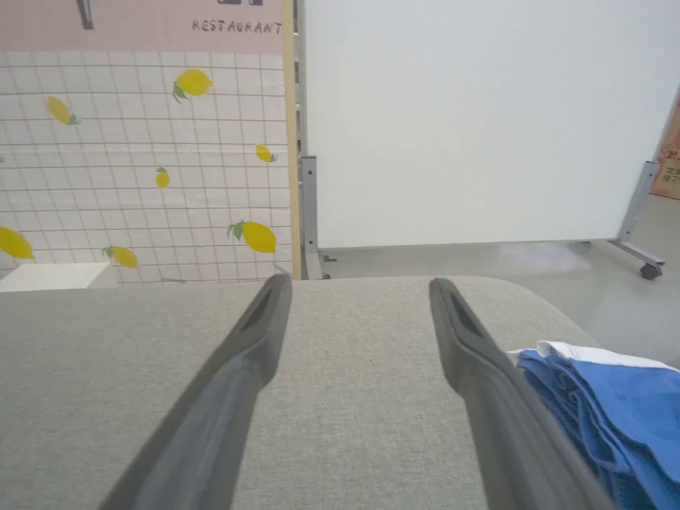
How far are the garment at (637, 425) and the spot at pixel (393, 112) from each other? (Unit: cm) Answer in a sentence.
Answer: The 3D distance between the garment at (637, 425) and the spot at pixel (393, 112) comes to 87.4cm.
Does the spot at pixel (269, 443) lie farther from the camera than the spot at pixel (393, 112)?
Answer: No.
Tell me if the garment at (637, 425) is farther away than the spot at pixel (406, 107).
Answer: No.
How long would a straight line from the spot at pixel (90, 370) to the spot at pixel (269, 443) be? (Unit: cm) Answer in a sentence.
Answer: In the real scene, the spot at pixel (90, 370) and the spot at pixel (269, 443) are separated by 16.1cm, point to point.
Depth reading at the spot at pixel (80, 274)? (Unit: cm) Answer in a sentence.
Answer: The spot at pixel (80, 274) has a depth from the camera of 82.8cm.
